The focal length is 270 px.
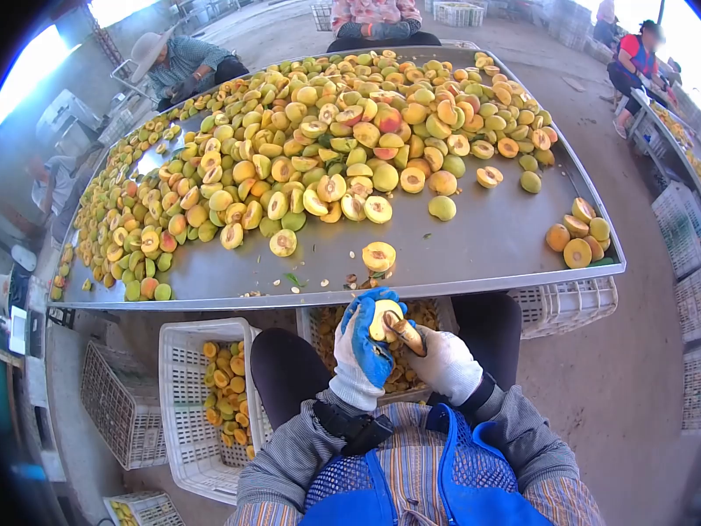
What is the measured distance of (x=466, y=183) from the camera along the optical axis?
22.31 inches

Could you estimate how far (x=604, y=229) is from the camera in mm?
401

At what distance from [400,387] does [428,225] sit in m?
0.409

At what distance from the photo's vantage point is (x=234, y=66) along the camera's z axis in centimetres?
112.4

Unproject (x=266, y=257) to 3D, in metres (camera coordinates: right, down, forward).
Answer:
(-0.184, -0.014, 0.568)

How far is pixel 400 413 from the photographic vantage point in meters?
0.387

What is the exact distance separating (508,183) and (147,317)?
1.540m

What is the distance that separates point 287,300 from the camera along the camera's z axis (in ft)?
1.510

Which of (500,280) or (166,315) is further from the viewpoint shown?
(166,315)

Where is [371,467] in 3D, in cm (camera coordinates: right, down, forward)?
(1.8, 21.8, 22.7)

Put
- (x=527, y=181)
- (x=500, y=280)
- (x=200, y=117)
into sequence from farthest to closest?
(x=200, y=117)
(x=527, y=181)
(x=500, y=280)

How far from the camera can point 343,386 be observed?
0.960 feet

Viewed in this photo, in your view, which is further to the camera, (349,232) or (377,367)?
(349,232)

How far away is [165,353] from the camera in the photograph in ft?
2.156

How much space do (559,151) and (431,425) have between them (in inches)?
31.00

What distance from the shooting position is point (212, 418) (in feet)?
2.390

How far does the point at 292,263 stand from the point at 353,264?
0.129m

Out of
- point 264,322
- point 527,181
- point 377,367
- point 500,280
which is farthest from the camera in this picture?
point 264,322

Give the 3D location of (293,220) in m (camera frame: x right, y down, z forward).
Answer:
(-0.124, -0.091, 0.573)

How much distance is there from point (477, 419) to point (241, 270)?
53.3cm

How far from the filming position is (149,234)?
58.7 centimetres

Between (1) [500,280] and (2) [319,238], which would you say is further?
(2) [319,238]

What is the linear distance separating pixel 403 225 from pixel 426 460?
0.433 metres
